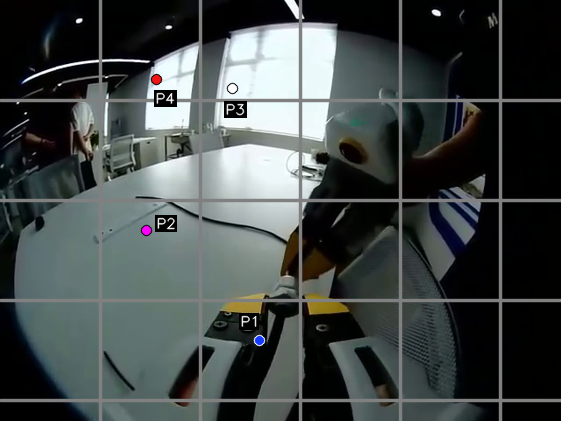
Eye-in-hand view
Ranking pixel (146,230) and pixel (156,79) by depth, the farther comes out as pixel (156,79).
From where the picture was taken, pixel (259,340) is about sixty-four millimetres away.
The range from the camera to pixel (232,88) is two thousand three hundred forty-five millimetres.
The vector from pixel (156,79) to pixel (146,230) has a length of four thousand six hundred eighty millimetres.
